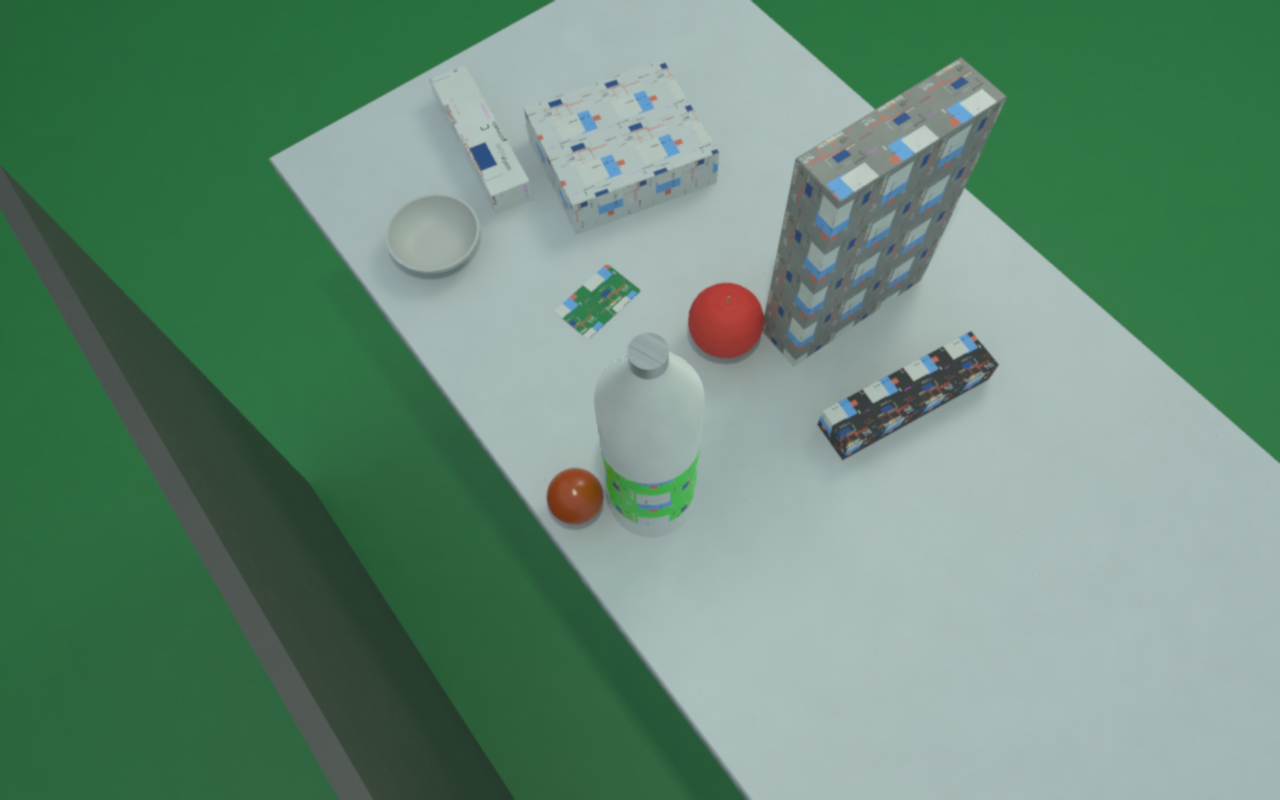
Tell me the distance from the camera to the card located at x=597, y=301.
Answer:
1.055 m
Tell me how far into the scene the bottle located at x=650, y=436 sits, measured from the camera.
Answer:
0.720 m
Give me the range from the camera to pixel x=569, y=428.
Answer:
0.990 m
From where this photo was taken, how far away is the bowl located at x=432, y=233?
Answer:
1.095 m
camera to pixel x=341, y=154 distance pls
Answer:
1.152 m
